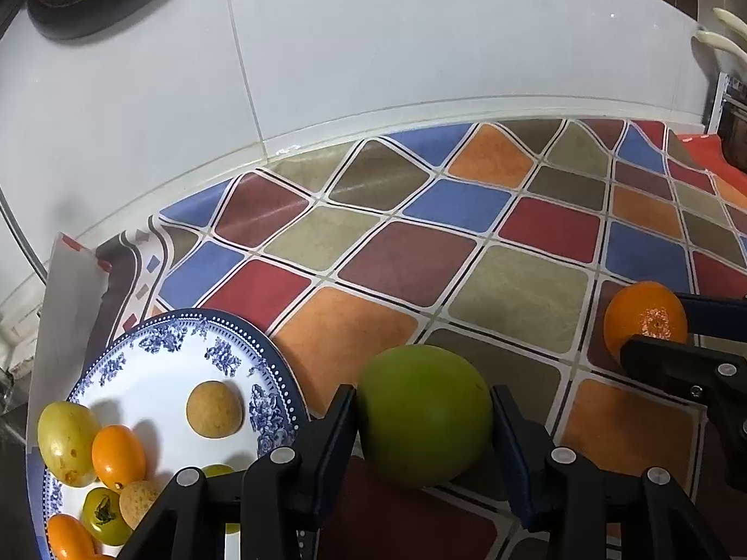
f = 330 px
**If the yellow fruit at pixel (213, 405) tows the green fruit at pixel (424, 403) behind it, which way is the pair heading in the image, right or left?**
Left.

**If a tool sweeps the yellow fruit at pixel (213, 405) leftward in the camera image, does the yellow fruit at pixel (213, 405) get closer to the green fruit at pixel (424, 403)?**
No.

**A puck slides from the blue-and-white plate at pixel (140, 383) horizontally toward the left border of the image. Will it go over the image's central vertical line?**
No.

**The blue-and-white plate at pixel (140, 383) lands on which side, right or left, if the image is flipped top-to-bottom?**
Left.

